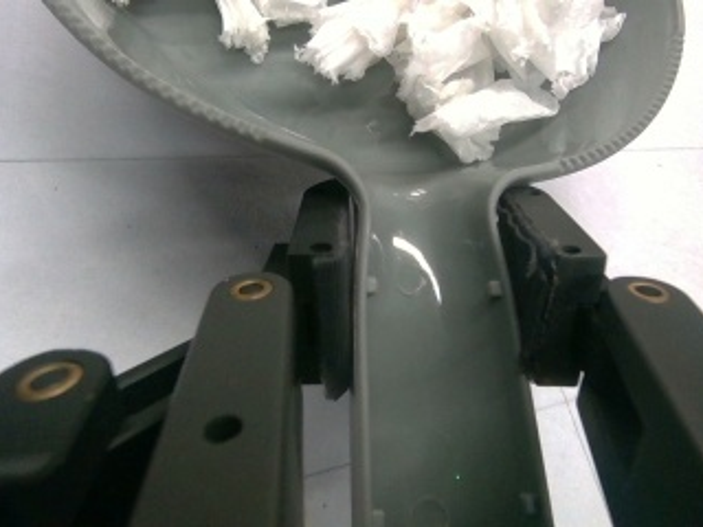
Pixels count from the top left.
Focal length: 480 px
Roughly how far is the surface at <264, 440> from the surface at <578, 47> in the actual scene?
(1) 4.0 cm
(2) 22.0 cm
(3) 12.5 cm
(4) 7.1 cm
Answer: (3)
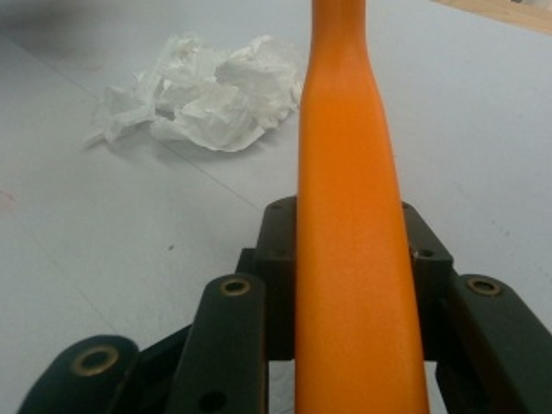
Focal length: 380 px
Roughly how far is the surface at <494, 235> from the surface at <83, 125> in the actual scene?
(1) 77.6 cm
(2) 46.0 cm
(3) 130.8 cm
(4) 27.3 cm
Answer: (4)
